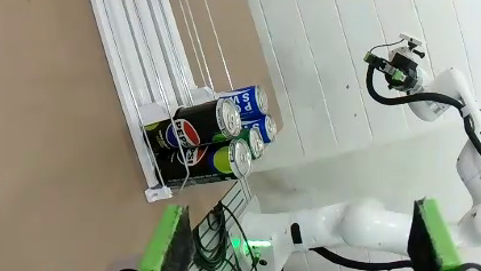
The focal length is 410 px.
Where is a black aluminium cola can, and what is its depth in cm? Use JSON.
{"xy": [219, 161], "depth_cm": 54.9}
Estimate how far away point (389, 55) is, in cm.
103.6
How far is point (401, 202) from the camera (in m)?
1.948
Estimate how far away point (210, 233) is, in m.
0.984
